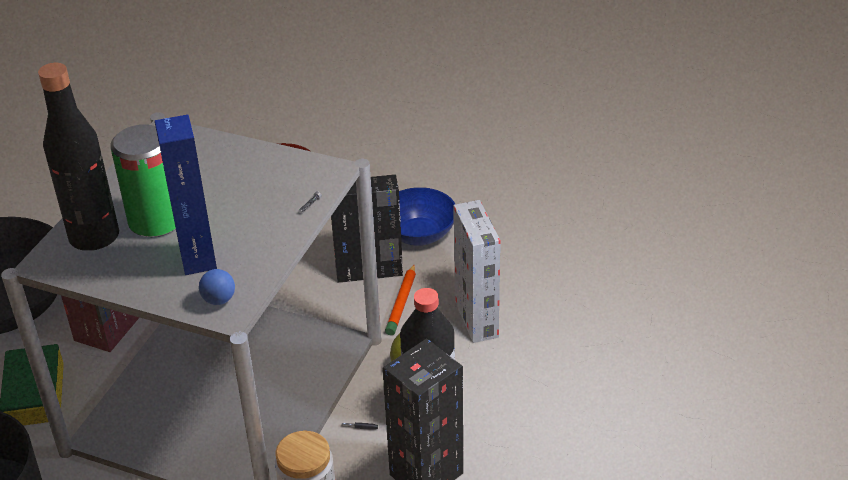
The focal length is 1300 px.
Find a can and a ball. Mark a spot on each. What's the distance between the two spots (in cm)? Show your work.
Can: at (142, 181), depth ≈ 147.4 cm
Ball: at (216, 287), depth ≈ 141.6 cm
Gap in the image plane ≈ 15.1 cm
Depth gap = 147.4 − 141.6 = 5.8 cm
Total distance = √(gap in the image plane² + depth gap²) = √(15.1² + 5.8²) = 16.2 cm
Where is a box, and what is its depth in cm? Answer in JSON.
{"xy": [382, 231], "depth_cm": 187.9}
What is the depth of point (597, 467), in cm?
165.8
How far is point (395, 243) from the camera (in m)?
1.897
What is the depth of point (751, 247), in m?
1.969
